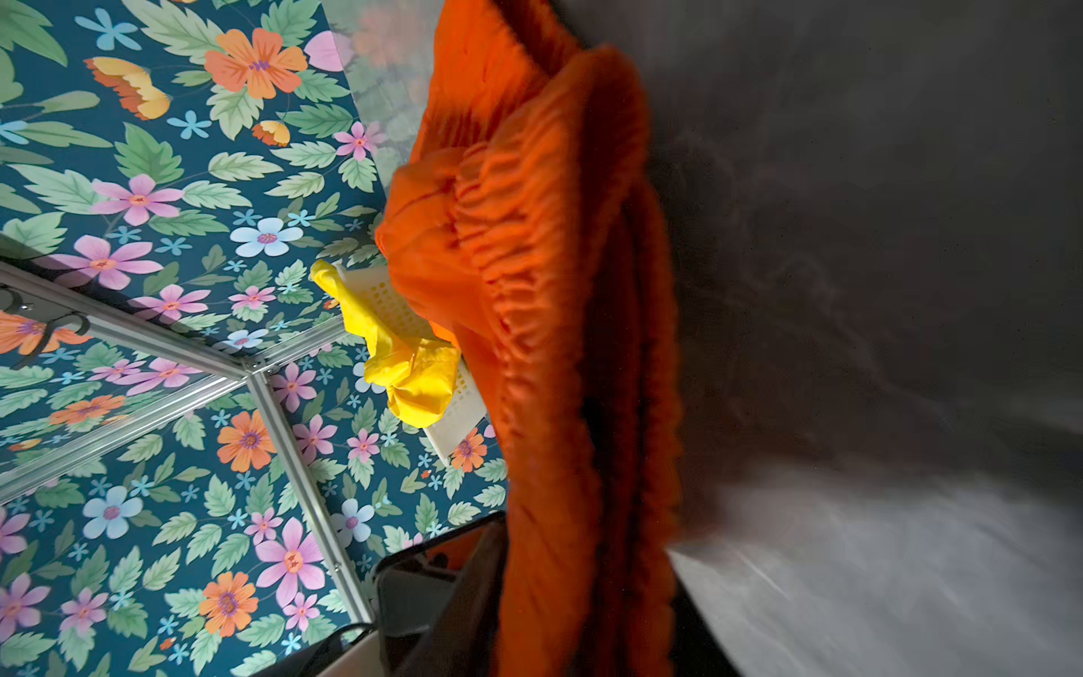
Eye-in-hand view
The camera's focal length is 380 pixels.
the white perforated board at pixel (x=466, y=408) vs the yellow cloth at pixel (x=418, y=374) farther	white perforated board
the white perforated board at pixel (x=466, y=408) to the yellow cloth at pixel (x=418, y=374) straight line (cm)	11.9
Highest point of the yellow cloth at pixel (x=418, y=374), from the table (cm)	11.4
